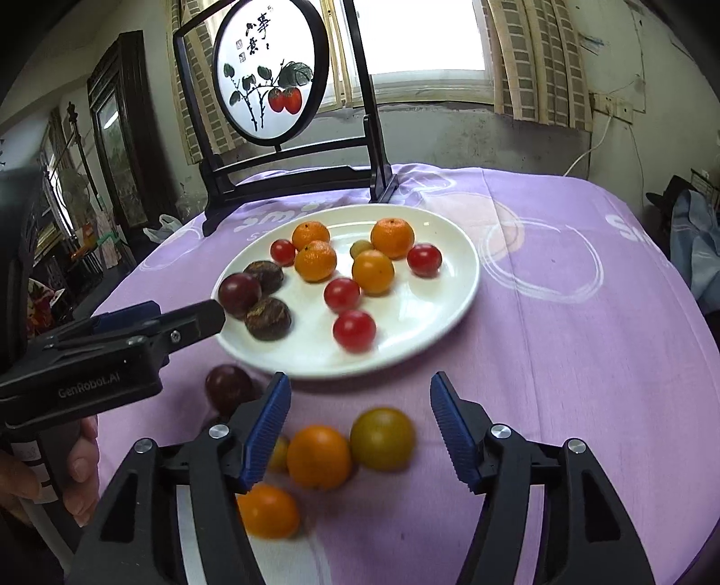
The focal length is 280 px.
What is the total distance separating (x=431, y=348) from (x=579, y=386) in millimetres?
119

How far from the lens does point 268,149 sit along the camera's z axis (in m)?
1.015

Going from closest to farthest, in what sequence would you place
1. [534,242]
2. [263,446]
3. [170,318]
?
[263,446] < [170,318] < [534,242]

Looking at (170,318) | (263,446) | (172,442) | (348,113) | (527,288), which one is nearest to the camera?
(263,446)

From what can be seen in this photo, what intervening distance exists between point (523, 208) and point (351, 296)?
27.8 cm

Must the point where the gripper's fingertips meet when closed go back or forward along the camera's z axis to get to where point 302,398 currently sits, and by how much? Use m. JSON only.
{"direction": "forward", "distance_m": 0.061}

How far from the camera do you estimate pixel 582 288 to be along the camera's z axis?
20.3 centimetres

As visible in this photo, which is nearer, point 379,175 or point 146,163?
point 379,175

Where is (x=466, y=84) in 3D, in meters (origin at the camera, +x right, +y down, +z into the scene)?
(0.358, -0.752, 0.666)

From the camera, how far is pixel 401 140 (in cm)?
88.2

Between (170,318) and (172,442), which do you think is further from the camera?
(172,442)

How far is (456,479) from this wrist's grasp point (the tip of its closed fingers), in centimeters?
8.3

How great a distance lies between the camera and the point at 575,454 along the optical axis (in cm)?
5.5

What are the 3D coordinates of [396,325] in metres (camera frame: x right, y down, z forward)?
(0.028, 0.015, 0.220)

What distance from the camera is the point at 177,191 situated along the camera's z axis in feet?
4.188

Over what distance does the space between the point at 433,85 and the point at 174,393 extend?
3.506ft

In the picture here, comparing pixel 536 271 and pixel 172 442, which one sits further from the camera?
pixel 536 271

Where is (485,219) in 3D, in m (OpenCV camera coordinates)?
(0.154, -0.107, 0.308)

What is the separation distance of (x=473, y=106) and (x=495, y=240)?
781 millimetres

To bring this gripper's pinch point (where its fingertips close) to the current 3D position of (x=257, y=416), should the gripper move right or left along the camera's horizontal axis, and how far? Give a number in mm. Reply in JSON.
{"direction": "left", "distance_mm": 36}

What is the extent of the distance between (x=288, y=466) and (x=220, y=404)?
69 mm

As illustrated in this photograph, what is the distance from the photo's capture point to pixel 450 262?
255mm

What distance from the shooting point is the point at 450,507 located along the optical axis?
118 mm

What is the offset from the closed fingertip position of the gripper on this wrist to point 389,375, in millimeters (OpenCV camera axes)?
(18, 13, 63)

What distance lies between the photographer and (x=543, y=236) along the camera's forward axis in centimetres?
26.8

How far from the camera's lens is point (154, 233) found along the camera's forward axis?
3.282 feet

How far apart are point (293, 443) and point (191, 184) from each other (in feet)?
5.287
